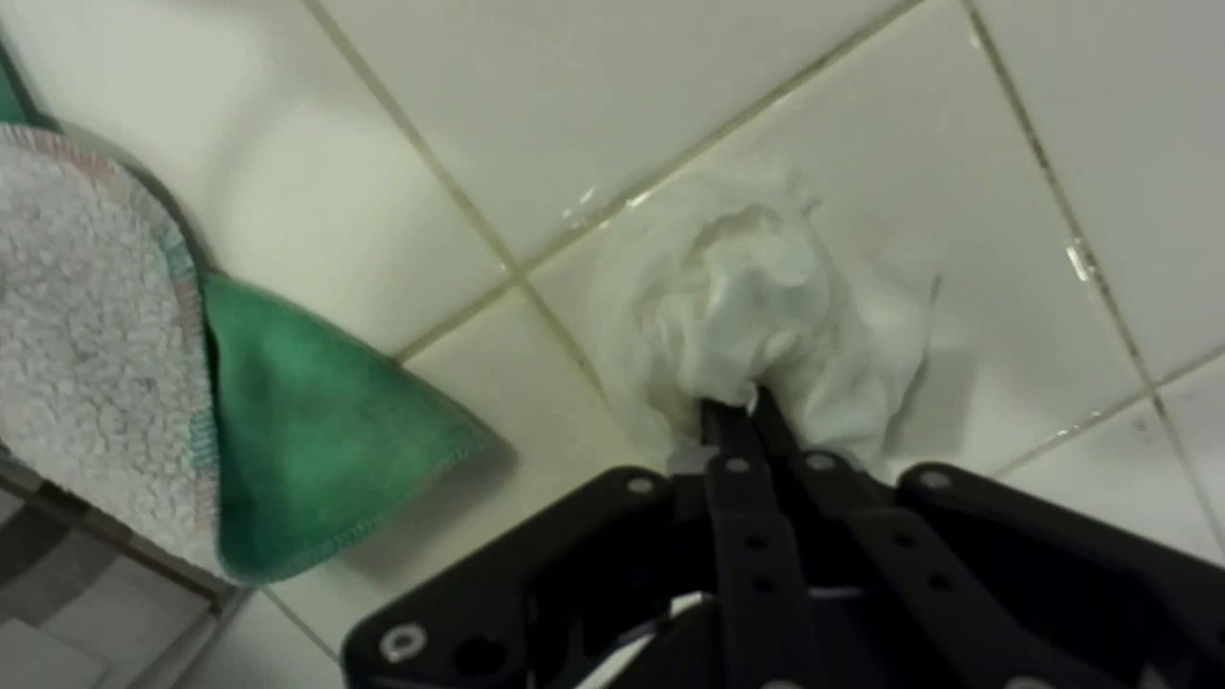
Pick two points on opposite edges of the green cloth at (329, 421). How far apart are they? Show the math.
True span ≈ 5.4 cm
Endpoints: (217, 429), (467, 412)
Apparent span = √((467 − 217)² + (429 − 412)²) = 251 px
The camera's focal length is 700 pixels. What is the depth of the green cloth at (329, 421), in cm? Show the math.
Depth = focal length × true span / apparent span = 700 × 5.4 / 251 = 15.1 cm
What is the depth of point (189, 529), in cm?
14.9
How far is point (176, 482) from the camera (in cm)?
14.4
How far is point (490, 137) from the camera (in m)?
0.153
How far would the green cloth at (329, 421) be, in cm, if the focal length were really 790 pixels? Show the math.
Depth = focal length × true span / apparent span = 790 × 5.4 / 251 = 17.0 cm
